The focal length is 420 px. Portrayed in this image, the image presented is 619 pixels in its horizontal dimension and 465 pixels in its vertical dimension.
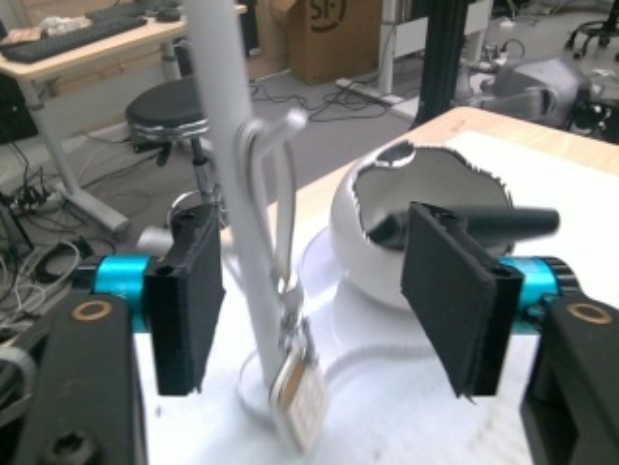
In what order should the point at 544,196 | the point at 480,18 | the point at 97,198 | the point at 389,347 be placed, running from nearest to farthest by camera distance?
the point at 389,347 < the point at 544,196 < the point at 97,198 < the point at 480,18

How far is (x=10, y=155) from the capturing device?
210.5 centimetres

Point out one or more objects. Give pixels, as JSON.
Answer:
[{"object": "silver car key fob", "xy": [298, 396]}]

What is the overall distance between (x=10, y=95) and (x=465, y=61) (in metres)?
2.598

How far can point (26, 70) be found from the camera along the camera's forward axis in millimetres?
1031

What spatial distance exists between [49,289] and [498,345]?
1516 mm

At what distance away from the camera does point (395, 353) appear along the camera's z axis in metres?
0.313

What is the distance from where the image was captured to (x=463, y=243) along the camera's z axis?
9.0 cm

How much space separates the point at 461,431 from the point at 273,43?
282.3 centimetres

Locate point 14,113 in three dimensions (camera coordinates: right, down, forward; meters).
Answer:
(-1.634, -0.660, 2.189)

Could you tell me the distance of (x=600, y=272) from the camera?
0.376 metres

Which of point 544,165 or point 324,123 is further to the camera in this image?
point 324,123

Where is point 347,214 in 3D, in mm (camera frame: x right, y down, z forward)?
(25, -13, 295)

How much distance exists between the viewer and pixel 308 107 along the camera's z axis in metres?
2.342

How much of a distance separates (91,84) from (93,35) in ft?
1.236

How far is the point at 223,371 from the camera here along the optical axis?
31.3 cm

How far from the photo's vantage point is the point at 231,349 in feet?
1.072

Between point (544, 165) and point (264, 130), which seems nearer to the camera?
point (264, 130)
